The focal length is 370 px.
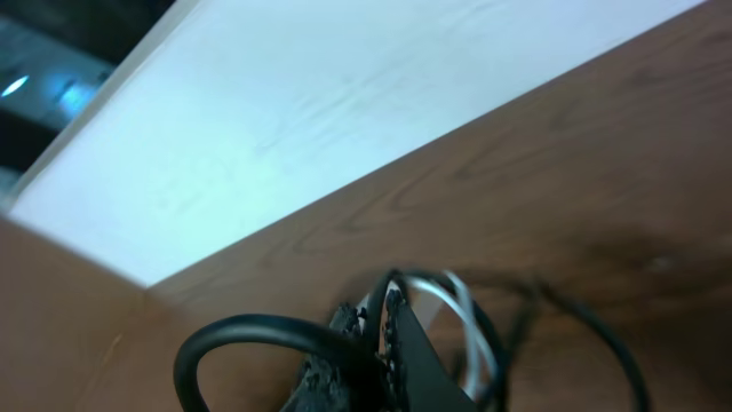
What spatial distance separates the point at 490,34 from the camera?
468 mm

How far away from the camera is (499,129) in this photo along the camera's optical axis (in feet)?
1.70

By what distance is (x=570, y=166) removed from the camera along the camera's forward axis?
1.333 feet

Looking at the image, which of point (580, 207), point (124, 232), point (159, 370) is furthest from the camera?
point (124, 232)

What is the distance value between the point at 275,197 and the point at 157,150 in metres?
0.22

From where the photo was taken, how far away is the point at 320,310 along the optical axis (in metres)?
0.51

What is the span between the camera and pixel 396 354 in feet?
0.24

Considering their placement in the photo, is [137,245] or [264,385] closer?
[264,385]

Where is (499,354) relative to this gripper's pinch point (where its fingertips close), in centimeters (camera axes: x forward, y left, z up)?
(22.4, -11.8, -9.4)

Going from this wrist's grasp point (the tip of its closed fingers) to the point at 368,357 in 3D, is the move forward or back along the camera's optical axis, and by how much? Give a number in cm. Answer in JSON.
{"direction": "back", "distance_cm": 2.3}

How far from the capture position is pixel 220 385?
0.54 metres

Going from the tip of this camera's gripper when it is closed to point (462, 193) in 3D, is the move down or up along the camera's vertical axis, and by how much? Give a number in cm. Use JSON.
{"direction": "up", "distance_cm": 4.9}

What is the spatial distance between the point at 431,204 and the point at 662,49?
0.32m

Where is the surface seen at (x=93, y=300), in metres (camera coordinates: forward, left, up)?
(0.904, 0.663, -0.236)

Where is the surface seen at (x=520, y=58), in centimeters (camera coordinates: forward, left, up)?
(48.4, -20.8, 19.1)

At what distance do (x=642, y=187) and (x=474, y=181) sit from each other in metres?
0.18

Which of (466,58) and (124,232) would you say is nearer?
(466,58)

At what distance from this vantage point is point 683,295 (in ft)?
0.89

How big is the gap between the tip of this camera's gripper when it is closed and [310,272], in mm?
495

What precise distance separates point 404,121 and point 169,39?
0.35 metres

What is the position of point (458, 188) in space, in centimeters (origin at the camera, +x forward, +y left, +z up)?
(49.5, -12.7, 2.2)

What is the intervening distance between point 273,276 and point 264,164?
19.5 centimetres

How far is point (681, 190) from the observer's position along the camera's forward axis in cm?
32.0

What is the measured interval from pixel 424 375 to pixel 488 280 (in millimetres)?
342

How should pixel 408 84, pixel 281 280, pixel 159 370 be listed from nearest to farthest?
pixel 408 84
pixel 281 280
pixel 159 370

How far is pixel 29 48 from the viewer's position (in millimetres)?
624
